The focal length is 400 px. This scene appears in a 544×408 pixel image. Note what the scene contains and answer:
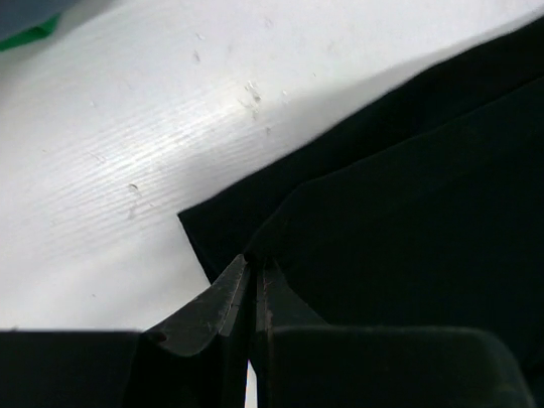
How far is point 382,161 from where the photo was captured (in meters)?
0.27

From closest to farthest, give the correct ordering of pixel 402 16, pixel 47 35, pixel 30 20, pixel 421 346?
pixel 421 346
pixel 30 20
pixel 47 35
pixel 402 16

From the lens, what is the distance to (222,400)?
0.06 m

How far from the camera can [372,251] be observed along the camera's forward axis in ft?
0.89

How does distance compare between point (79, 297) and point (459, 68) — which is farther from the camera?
point (459, 68)

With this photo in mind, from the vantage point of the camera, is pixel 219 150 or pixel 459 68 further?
pixel 459 68

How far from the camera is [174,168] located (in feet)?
0.81

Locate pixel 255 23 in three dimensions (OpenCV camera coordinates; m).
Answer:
(-0.010, -0.112, 0.249)

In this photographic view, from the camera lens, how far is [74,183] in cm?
23.8

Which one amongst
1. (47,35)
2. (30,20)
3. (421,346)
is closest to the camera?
(421,346)

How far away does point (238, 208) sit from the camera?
0.833 ft

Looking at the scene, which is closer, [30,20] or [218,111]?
[30,20]

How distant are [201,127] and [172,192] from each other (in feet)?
0.15

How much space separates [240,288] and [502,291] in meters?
0.26

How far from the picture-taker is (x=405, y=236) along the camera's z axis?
27.6 cm

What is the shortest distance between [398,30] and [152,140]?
0.18m

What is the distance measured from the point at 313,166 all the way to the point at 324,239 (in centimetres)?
4.9

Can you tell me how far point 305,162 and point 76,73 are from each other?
0.490 ft

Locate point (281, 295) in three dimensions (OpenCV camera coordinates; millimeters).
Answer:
(2, 24, 102)

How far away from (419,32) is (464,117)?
65mm

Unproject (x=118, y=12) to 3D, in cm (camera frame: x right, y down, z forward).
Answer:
(-9.1, -11.3, 23.5)

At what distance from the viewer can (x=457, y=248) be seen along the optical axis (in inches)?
11.16

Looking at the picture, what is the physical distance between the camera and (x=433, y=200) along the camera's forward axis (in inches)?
10.91
